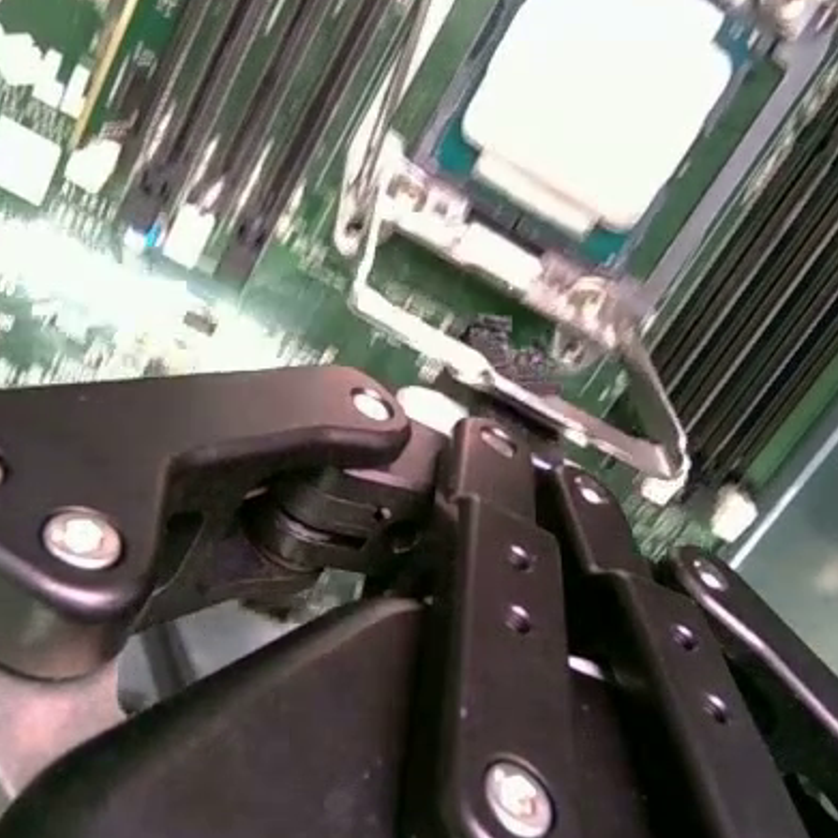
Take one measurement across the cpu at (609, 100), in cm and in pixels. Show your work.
Real size ≈ 4.3 cm
Edges: (506, 31), (686, 151)
Size in the image = sqrt((686 - 506)^2 + (151 - 31)^2) = 216 px
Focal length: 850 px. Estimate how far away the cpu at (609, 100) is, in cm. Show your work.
Distance = focal length * real size / size in the image = 850 * 4.3 / 216 = 16.9 cm
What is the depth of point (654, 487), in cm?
19.0
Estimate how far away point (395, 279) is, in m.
0.187
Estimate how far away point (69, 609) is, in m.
0.065
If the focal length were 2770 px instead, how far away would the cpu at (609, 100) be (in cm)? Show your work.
Distance = focal length * real size / size in the image = 2770 * 4.3 / 216 = 55.1 cm
